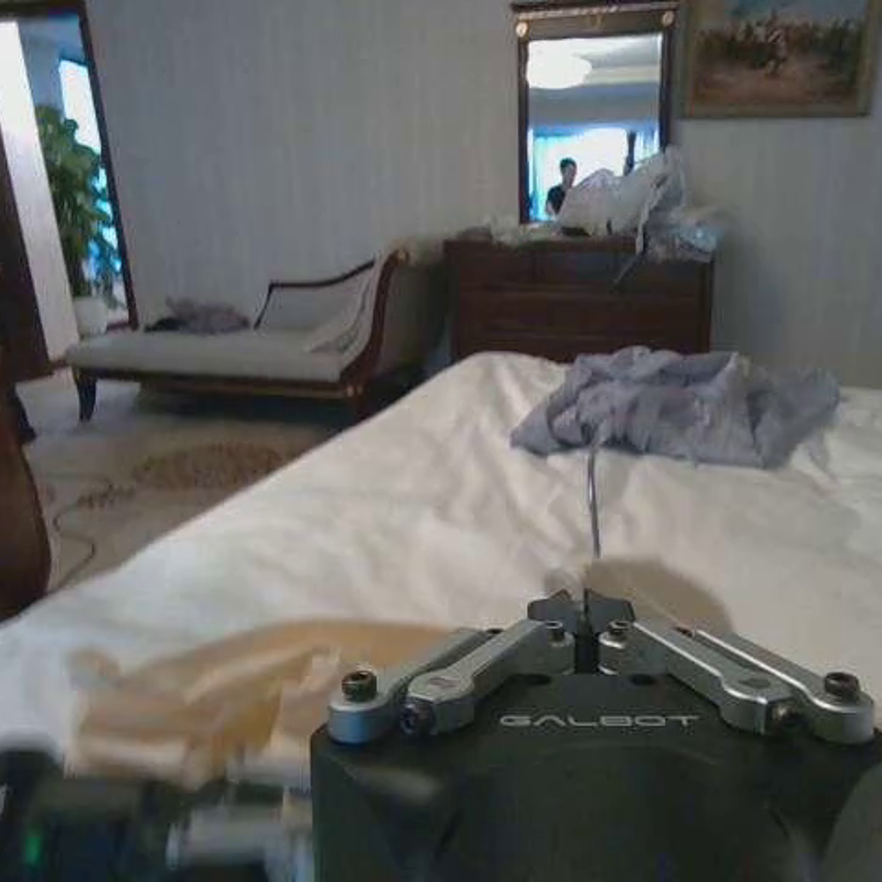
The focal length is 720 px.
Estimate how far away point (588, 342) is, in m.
3.144
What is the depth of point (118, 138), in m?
3.940
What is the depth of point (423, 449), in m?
1.104
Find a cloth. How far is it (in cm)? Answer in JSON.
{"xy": [701, 408], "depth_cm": 112.1}
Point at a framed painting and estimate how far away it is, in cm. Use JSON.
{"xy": [761, 56], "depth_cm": 311.2}
